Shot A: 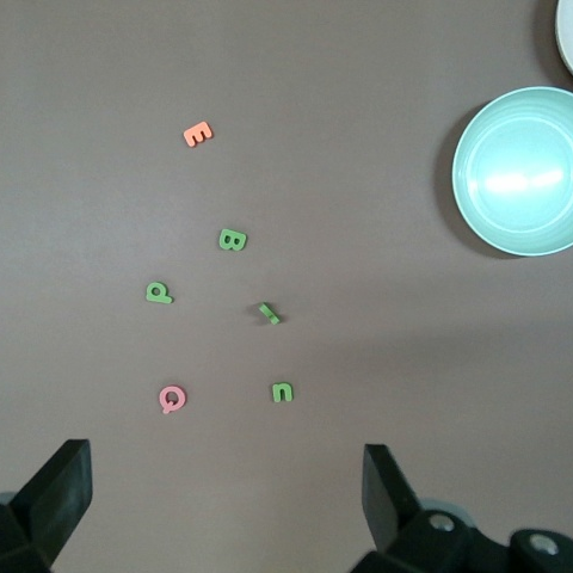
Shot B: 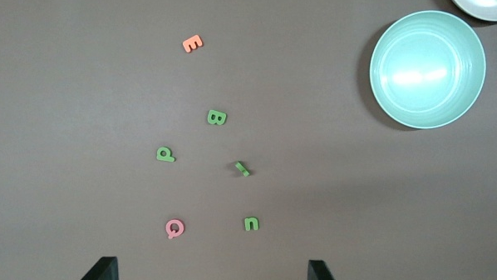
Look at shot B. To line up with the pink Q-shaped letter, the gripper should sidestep left.
